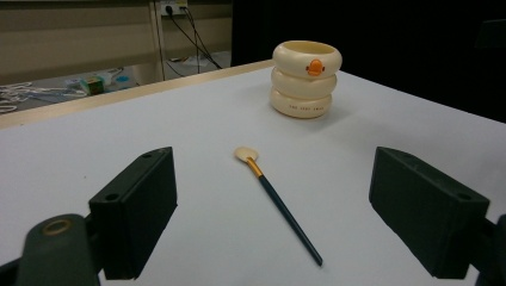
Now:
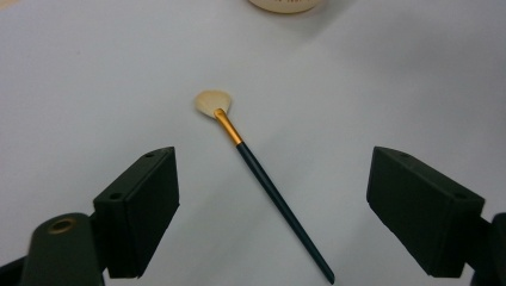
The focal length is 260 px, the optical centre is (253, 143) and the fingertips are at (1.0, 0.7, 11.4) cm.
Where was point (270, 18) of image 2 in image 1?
[289, 119]
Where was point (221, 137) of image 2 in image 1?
[248, 173]
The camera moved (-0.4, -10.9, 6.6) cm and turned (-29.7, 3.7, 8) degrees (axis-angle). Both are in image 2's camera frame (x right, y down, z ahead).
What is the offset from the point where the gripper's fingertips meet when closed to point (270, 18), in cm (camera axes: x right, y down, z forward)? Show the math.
Match in image 1: (289, 119)
Lens distortion: small
Corrected for the turn = (289, 119) rotated by (29.7, -3.7, -8) degrees = (262, -43)
Shift in y = -43 - 18 = -61 px
Pixels from centre = -43 - 143 = -186 px
Depth = (focal length * move down - pixels from centre * move ahead) / shift = (260 * (-10.9) - (-186) * 6.6) / (-61) = (-2834 - (-1227.6)) / (-61) = -1606.4 / (-61) = 26.3 cm
Right of the camera = (x - centre x) * depth / focal length = (270 - 253) * 26.3 / 260 = 1.7 cm
Down from the camera = (y - centre y) * depth / focal length = (18 - 143) * 26.3 / 260 = -12.6 cm
Offset = (right, down, depth) - fingertips = (1.7, -12.6, 26.3) - (1.0, 0.7, 11.4) = (0.7, -13.3, 14.9) cm
Between the fingers? no
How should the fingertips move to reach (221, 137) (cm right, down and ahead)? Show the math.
Match in image 1: (248, 173)
Lens distortion: small
Corrected for the turn = (248, 173) rotated by (29.7, -3.7, -8) degrees = (224, 34)
Shift in y = 34 - 137 = -103 px
Pixels from centre = 34 - 143 = -109 px
Depth = (focal length * move down - pixels from centre * move ahead) / shift = (260 * (-10.9) - (-109) * 6.6) / (-103) = (-2834 - (-719.4)) / (-103) = -2114.6 / (-103) = 20.5 cm
Right of the camera = (x - centre x) * depth / focal length = (221 - 253) * 20.5 / 260 = -2.5 cm
Down from the camera = (y - centre y) * depth / focal length = (137 - 143) * 20.5 / 260 = -0.5 cm
Offset = (right, down, depth) - fingertips = (-2.5, -0.5, 20.5) - (1.0, 0.7, 11.4) = (-3.5, -1.2, 9.1) cm
Between the fingers? no
